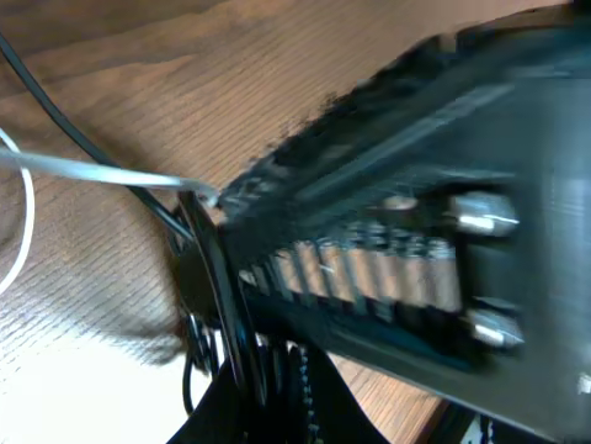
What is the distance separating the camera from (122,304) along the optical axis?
208 mm

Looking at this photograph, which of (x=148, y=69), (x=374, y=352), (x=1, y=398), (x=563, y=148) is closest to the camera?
(x=563, y=148)

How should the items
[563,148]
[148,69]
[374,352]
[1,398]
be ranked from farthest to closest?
[148,69] > [1,398] > [374,352] > [563,148]

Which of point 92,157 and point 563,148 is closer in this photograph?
point 563,148

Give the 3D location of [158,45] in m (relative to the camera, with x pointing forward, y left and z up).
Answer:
(0.216, 0.076, 0.097)

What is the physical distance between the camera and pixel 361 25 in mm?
314

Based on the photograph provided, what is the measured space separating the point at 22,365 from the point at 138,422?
0.225 feet

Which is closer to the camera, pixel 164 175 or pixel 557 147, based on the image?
pixel 557 147

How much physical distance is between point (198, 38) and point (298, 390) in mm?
216

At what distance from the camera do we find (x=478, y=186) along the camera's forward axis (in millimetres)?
55

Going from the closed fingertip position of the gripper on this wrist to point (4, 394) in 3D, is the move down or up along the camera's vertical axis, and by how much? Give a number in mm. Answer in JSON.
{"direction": "down", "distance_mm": 45}

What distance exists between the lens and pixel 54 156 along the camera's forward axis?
0.613 feet

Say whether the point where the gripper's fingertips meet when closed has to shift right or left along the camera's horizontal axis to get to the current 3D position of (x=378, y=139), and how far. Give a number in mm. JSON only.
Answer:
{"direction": "right", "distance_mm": 17}

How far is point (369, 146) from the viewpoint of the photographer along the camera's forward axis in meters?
0.059

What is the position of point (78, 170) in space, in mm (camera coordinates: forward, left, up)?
(191, 107, 25)

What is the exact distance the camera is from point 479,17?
422 mm

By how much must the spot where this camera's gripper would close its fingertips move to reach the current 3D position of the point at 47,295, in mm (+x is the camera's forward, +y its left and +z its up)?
(91, 115, -1)

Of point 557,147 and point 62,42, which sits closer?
point 557,147

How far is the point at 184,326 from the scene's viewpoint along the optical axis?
23.0 centimetres

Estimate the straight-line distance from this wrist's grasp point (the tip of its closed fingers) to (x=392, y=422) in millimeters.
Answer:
304

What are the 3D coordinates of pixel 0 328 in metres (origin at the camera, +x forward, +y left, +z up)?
(0.175, 0.134, -0.048)

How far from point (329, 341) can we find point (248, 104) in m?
0.202

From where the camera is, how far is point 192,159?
0.758ft

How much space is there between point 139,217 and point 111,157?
1.36 inches

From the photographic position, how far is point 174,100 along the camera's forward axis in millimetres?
223

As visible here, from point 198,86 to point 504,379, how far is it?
0.217m
